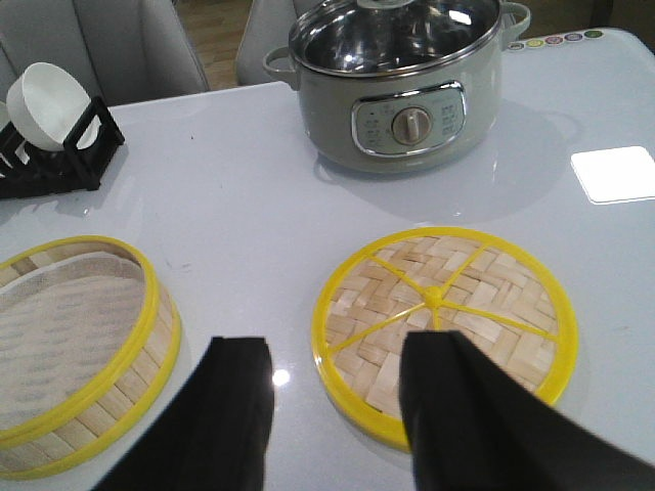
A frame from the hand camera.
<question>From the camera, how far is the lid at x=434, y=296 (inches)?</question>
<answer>About 16.6 inches.</answer>
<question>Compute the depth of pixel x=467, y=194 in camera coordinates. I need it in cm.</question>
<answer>About 56.5 centimetres.</answer>
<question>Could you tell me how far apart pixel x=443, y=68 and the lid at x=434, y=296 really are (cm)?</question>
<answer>About 23.1 centimetres.</answer>
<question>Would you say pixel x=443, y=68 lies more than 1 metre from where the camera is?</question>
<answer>No.</answer>
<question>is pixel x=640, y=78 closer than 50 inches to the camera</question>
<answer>Yes.</answer>
